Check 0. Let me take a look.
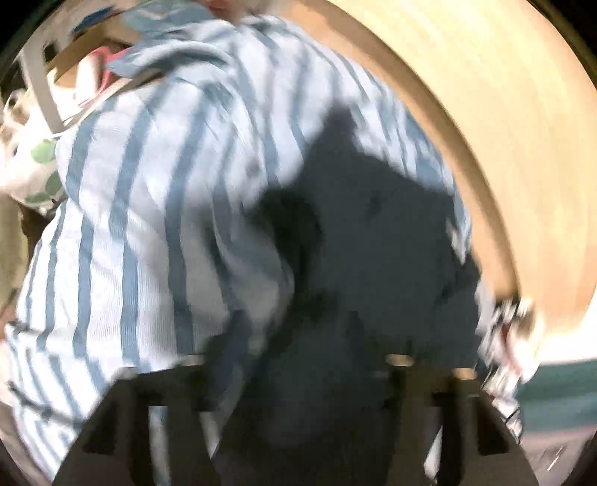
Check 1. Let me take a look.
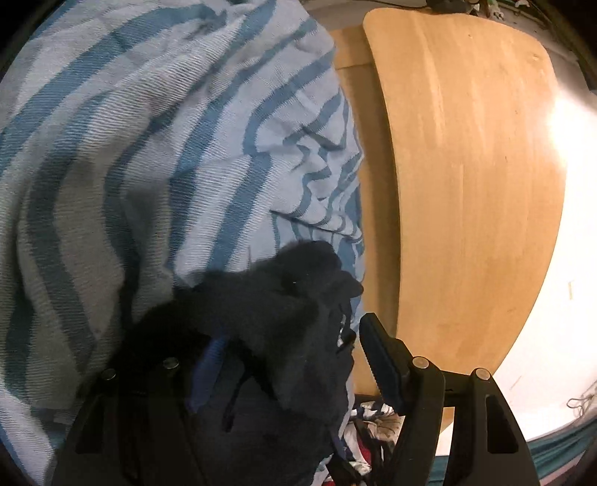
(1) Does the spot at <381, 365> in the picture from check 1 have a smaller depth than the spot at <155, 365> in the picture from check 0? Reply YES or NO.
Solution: YES
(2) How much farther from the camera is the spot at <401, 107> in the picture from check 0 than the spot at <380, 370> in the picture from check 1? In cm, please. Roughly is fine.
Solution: 25
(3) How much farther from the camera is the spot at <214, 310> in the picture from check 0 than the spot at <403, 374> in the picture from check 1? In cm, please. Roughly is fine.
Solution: 14
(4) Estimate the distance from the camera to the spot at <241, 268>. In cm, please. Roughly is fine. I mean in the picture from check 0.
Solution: 23
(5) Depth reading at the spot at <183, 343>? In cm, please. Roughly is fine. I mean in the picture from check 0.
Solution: 19
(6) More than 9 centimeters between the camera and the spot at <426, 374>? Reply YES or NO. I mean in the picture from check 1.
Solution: NO
